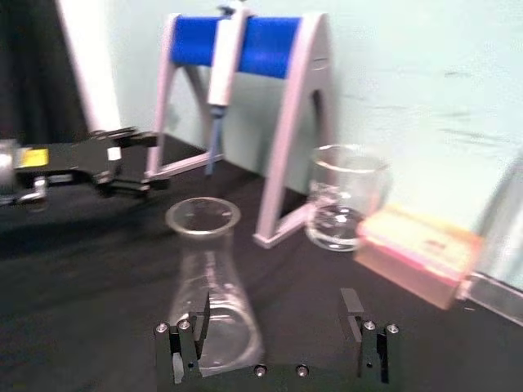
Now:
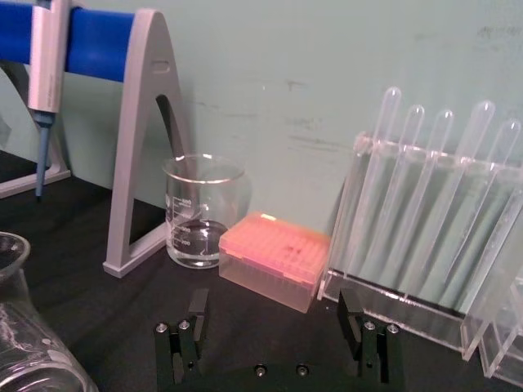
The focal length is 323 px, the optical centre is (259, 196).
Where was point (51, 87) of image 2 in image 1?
[227, 85]
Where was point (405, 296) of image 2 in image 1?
out of view
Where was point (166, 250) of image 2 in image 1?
[304, 230]
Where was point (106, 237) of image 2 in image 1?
[254, 213]
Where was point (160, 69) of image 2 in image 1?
[319, 66]
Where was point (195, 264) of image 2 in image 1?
[331, 246]
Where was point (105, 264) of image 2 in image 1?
[255, 235]
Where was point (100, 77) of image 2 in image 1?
[266, 74]
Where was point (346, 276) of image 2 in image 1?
[495, 281]
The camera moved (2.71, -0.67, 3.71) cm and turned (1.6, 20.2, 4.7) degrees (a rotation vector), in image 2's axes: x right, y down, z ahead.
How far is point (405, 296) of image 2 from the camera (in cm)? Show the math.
Match in image 1: out of view, so can't triangulate
Depth by eye ≈ 37.7 cm
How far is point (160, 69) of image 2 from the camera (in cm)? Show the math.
Match in image 1: (319, 66)
Lens distortion: small
With the camera's turn undone = (319, 66) rotated by (-1.6, -20.2, -4.7) degrees = (194, 76)
Parallax in x = 194 − 160 = 34 px
Pixels from centre = 194 − 259 = -65 px
Depth = (focal length × move right − pixels from centre × move ahead) / parallax = (323 × 2.71 − (-65) × 3.71) / 34 = (875.33 − (-241.15)) / 34 = 1116.48 / 34 = 32.8 cm
